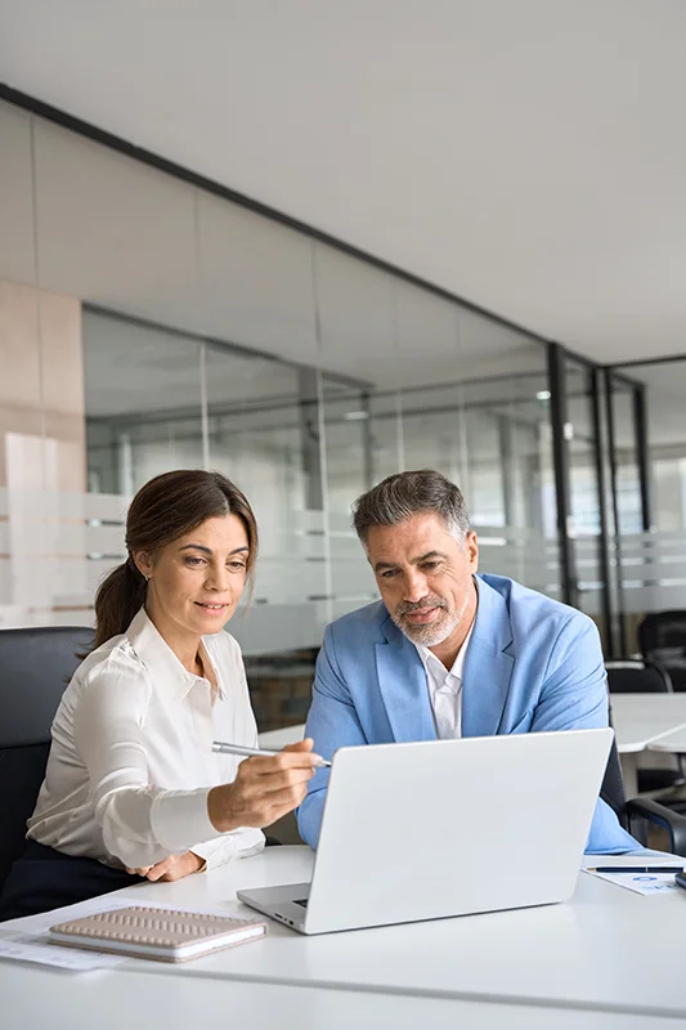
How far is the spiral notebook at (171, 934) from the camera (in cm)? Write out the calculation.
Edges: (49, 940), (266, 925)
Real span ≈ 26.8 cm
Span in the image = √((266 - 49)² + (940 - 925)²) = 218 px
Focal length ≈ 1220 px
Distance = focal length × real span / span in the image = 1220 × 26.8 / 218 = 150.0 cm
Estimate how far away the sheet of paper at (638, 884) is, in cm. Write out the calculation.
Edges: (590, 874), (676, 877)
Real span ≈ 12.5 cm
Span in the image = √((676 - 590)² + (877 - 874)²) = 86 px
Distance = focal length × real span / span in the image = 1220 × 12.5 / 86 = 177.3 cm
